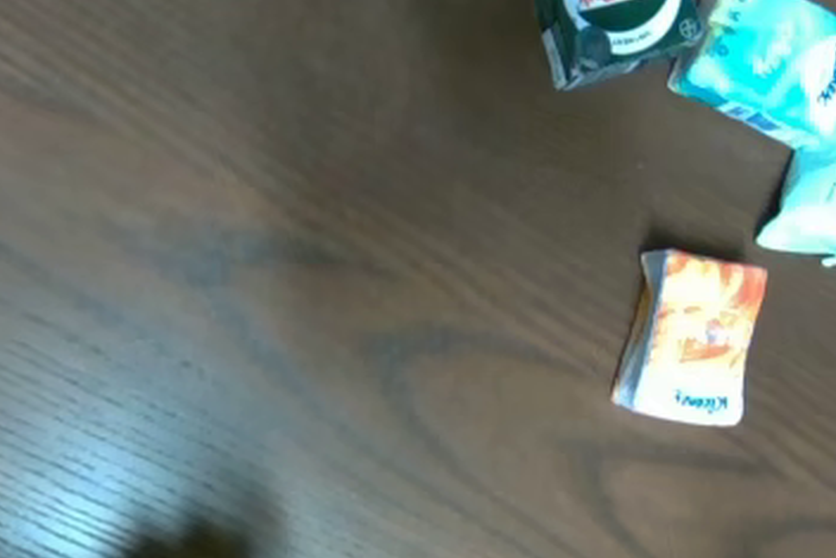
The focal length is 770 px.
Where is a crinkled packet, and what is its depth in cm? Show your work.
Position in the image: (704, 293)
Endpoints: (674, 418), (707, 260)
Span in pixels = sqrt((707 - 674)^2 + (418 - 260)^2) = 161 px
Real span ≈ 7.1 cm
Depth = focal length * real span / span in pixels = 770 * 7.1 / 161 = 34.0 cm
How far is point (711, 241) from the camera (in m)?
0.371
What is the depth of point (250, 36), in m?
0.328
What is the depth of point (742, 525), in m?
0.385
